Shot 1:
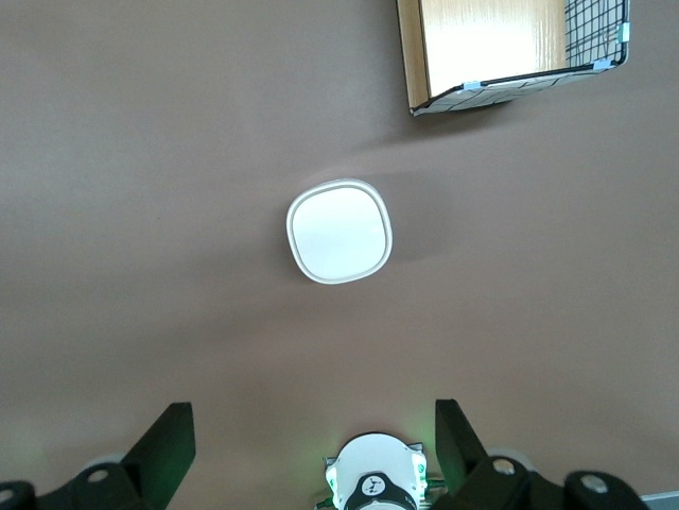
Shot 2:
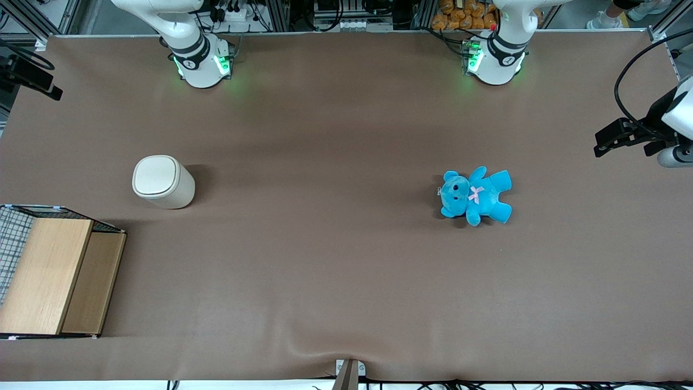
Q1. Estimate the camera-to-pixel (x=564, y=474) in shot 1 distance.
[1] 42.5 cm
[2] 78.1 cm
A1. 2

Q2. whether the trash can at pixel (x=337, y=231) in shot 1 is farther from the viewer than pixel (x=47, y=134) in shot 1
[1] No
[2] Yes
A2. 1

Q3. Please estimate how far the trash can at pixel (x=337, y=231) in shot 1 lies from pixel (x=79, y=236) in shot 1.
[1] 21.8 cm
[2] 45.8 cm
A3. 2

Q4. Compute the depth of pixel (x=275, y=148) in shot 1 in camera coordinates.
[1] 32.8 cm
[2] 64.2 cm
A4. 2

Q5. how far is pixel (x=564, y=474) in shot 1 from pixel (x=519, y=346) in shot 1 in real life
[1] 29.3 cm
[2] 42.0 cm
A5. 1

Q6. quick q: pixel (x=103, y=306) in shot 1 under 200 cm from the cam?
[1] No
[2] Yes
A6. 2

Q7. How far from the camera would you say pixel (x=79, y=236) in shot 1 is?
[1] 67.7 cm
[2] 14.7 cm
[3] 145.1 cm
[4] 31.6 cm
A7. 1

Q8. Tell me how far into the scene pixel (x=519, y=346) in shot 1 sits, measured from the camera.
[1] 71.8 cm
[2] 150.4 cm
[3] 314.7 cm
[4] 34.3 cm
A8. 1

